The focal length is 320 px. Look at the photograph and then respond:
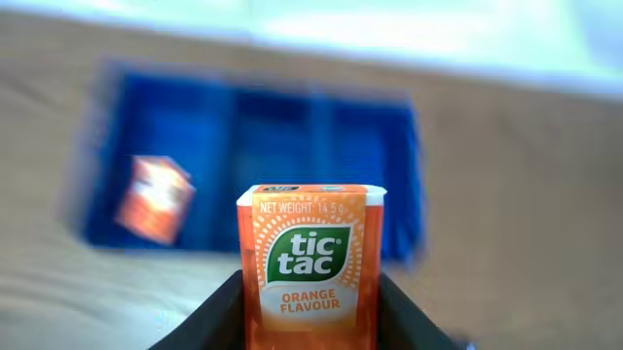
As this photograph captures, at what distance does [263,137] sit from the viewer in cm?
34.5

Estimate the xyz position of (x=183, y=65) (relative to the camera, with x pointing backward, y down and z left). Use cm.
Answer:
(-35.5, -12.5, 13.7)

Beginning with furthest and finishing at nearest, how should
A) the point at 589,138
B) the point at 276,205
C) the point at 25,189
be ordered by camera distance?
1. the point at 589,138
2. the point at 25,189
3. the point at 276,205

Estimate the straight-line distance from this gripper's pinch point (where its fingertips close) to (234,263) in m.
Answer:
0.228

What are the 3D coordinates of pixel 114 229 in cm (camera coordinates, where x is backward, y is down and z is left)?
(-29.8, 5.1, 18.1)

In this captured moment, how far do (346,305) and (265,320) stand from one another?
0.064 ft

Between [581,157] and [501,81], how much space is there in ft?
0.465

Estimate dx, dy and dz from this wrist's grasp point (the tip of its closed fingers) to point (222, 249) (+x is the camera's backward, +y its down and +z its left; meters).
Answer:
(-0.210, 0.036, 0.080)

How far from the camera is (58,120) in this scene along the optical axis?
32.0 cm

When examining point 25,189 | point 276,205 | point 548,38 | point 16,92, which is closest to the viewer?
point 276,205

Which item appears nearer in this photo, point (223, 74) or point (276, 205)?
point (276, 205)

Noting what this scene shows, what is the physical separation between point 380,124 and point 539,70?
24.5cm

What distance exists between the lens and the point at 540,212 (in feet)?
1.226

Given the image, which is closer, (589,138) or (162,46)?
(162,46)

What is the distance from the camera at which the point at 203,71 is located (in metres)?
0.356

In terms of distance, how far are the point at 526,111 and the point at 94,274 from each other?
0.533 metres

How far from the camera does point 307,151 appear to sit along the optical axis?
0.347 meters

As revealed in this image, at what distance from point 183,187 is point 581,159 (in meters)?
0.490

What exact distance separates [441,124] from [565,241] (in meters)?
0.198

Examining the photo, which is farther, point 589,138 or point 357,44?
point 589,138

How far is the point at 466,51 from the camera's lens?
39.9 centimetres

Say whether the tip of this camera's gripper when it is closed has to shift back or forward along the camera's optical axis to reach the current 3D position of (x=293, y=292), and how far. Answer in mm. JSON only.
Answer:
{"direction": "back", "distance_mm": 22}

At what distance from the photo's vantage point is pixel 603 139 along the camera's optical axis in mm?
420

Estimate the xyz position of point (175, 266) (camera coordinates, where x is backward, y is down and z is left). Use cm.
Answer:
(-29.9, 8.7, 12.3)

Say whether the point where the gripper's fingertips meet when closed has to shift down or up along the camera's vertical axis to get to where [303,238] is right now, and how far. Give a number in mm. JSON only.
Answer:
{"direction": "up", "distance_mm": 21}

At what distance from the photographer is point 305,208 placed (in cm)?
7.3

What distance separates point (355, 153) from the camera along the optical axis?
0.357 metres
